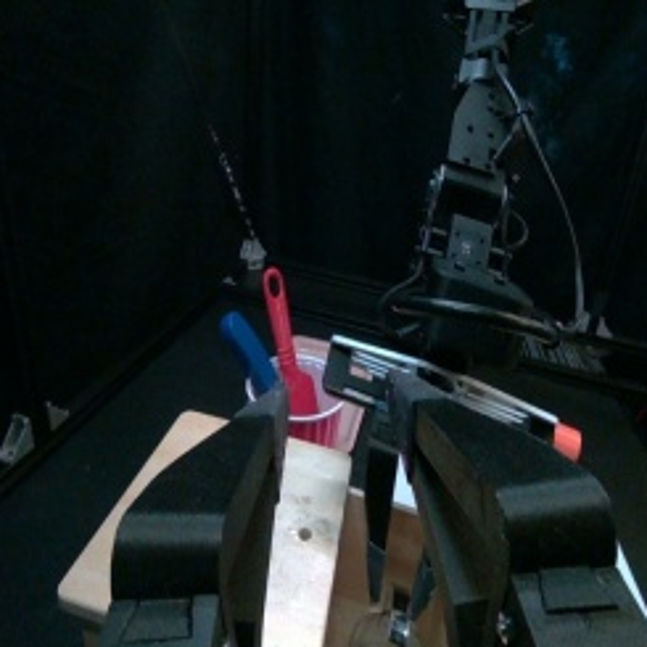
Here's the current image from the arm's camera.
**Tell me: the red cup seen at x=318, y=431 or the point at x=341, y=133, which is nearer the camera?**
red cup seen at x=318, y=431

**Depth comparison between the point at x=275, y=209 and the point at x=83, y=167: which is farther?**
point at x=275, y=209

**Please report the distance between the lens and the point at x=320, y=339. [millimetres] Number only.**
650

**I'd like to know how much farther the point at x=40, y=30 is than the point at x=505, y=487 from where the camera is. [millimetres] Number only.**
310

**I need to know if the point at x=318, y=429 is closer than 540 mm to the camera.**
Yes.

